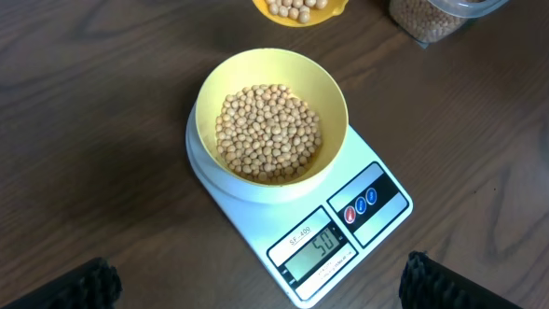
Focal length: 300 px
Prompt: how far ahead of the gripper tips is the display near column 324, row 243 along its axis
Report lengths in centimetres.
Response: 14.3 centimetres

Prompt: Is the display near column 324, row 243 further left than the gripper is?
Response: no

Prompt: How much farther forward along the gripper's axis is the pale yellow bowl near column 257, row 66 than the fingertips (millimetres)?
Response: 207 millimetres

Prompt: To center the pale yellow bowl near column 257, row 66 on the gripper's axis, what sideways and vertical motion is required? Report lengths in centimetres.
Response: left by 0.3 centimetres; up by 3.5 centimetres

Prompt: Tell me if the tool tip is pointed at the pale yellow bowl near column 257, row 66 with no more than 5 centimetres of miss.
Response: yes

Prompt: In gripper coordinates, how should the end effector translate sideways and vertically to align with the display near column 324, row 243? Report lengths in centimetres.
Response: right by 5.8 centimetres; down by 10.7 centimetres

